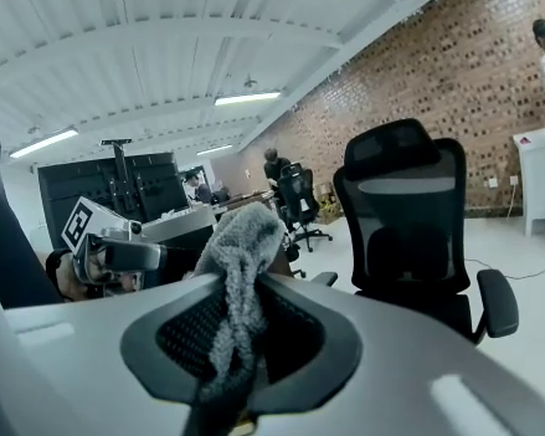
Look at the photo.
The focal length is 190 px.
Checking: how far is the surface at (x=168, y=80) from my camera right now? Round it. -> 6 feet
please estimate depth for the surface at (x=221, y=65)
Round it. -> 7 feet
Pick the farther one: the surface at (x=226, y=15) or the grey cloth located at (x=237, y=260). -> the surface at (x=226, y=15)
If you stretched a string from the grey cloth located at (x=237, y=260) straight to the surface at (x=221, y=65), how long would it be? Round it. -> 10 feet
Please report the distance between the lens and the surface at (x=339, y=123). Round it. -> 9 feet
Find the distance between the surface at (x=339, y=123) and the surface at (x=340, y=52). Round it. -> 4 feet
